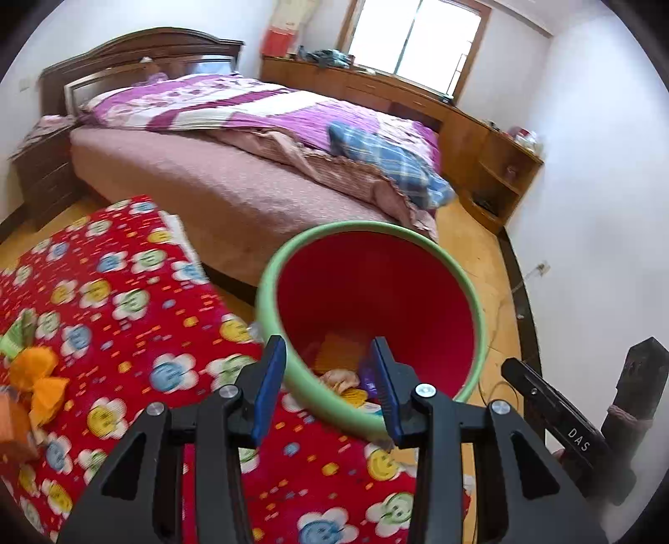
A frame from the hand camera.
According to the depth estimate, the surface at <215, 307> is 21 centimeters from the camera.
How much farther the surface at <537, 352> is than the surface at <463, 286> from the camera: 61 centimeters.
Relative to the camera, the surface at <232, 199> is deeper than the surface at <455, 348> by 29 centimeters.
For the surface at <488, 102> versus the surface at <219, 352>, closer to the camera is the surface at <219, 352>.
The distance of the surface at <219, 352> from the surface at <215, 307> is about 5 centimeters.
